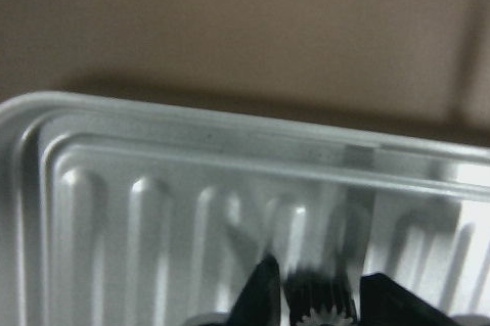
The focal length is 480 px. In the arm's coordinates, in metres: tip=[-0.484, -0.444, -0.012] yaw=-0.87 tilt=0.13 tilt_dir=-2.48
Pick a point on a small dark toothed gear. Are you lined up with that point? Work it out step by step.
Small dark toothed gear: at (321, 307)
Going straight down, the gripper lands at: (319, 289)
Error right in the picture ≈ -0.001 m
Error up in the picture ≈ 0.011 m (measured parallel to the ground, though from here the point appears below the landing spot)
Picture right, in the arm's axes = (cos(yaw), sin(yaw)) = (cos(-0.87), sin(-0.87)) = (0.645, -0.764)
Picture up, in the arm's axes = (-sin(yaw), cos(yaw)) = (0.764, 0.645)
Move = error right × picture right + error up × picture up = -0.001 × (0.645, -0.764) + 0.011 × (0.764, 0.645) = (0.008, 0.008) m
New position = tip + move = (-0.484, -0.444) + (0.008, 0.008) = (-0.476, -0.436) m
Length of the move = √(0.008² + 0.008²) = 0.011 m
Lined up (within 0.02 m)? 0.011 < 0.02, so yes
